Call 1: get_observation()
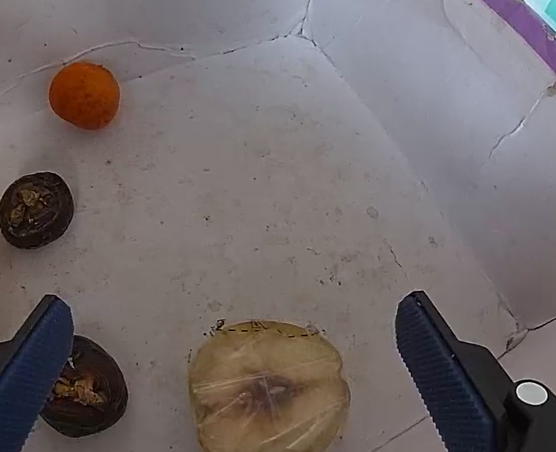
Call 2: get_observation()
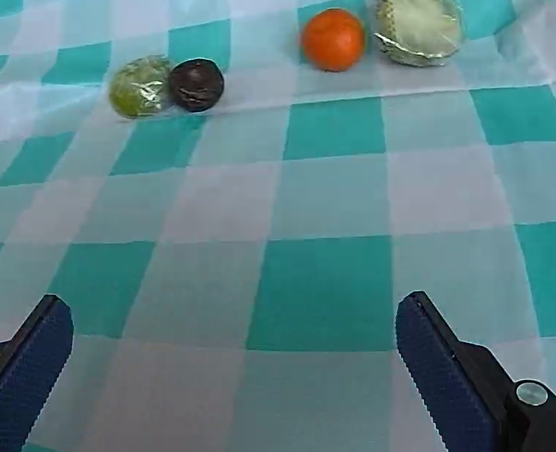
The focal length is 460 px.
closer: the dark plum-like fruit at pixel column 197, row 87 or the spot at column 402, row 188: The spot at column 402, row 188
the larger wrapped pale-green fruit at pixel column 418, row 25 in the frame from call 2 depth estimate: 10.4 inches
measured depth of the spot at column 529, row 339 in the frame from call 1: 7.9 inches
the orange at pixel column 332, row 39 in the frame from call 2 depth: 11.0 inches
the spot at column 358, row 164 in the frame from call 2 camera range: 9.2 inches
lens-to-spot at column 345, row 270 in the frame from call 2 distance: 7.5 inches
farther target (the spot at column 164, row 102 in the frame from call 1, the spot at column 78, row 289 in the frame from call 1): The spot at column 164, row 102 in the frame from call 1
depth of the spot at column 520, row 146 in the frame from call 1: 7.6 inches
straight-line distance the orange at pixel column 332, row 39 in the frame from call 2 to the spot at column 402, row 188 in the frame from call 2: 4.9 inches
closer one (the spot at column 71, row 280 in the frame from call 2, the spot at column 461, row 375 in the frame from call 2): The spot at column 461, row 375 in the frame from call 2
